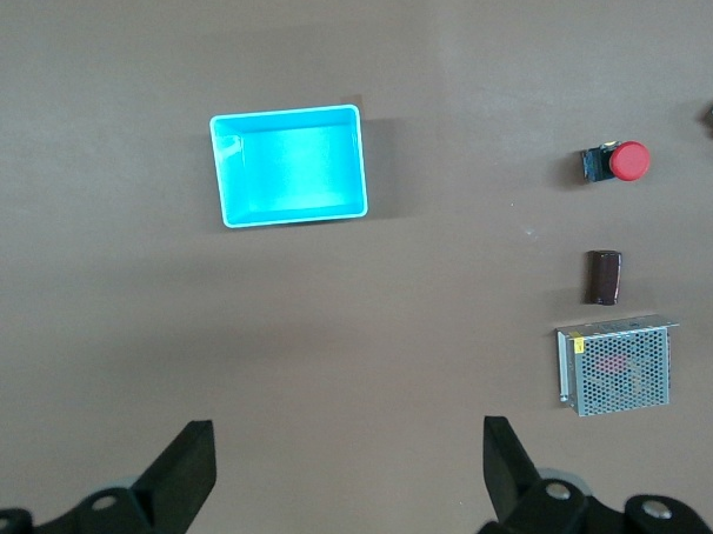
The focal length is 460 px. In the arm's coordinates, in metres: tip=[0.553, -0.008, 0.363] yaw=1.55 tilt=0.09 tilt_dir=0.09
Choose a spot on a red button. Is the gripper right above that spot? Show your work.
Red button: at (631, 158)
Going straight down, the gripper lands at: (368, 253)
Offset right in the image ≈ 0.264 m
Offset up in the image ≈ 0.102 m
Image right, in the arm's axes = (cos(yaw), sin(yaw)) = (cos(1.55), sin(1.55)) = (0.021, 1.000)
Image up, in the arm's axes = (-sin(yaw), cos(yaw)) = (-1.000, 0.021)
Move = offset right × image right + offset up × image up = 0.264 × (0.021, 1.000) + 0.102 × (-1.000, 0.021) = (-0.096, 0.266) m
Goal = tip + move = (0.553, -0.008) + (-0.096, 0.266) = (0.457, 0.258) m
Distance to move = √((-0.096)² + 0.266²) = 0.283 m
Lined up (within 0.02 m)? 0.283 ≥ 0.02, so no
